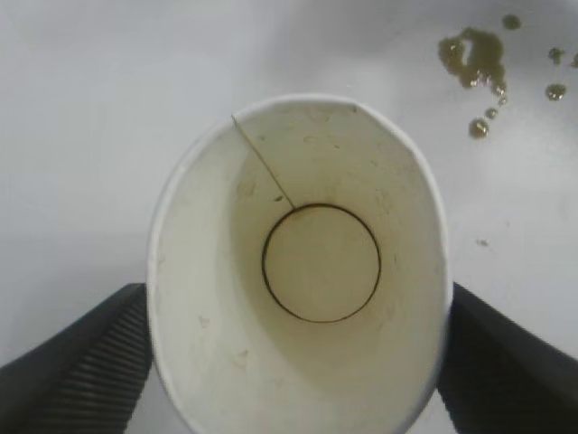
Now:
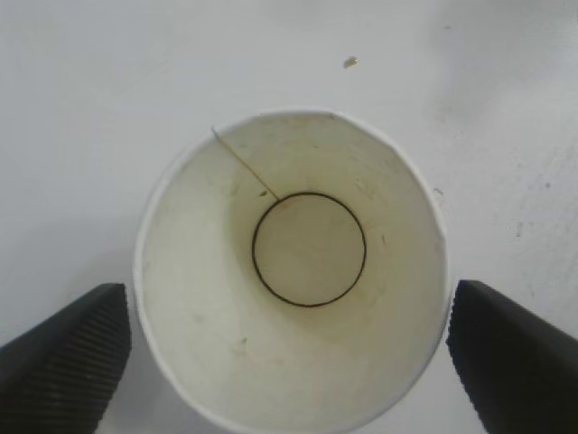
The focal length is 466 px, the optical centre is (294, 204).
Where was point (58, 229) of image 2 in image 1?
out of view
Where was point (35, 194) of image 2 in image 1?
out of view
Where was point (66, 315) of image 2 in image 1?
on the gripper
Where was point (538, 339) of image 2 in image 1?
on the gripper
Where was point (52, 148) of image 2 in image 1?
out of view
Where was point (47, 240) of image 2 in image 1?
out of view
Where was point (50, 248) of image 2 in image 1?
out of view
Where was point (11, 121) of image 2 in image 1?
out of view
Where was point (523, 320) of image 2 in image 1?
on the gripper
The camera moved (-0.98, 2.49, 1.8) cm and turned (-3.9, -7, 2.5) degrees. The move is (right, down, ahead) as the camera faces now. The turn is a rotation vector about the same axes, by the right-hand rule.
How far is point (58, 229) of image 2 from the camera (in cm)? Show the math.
Match in image 1: out of view, so can't triangulate
Depth by eye ≈ 26.8 cm
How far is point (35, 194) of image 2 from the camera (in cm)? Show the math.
Match in image 1: out of view, so can't triangulate
Depth by eye ≈ 27.0 cm
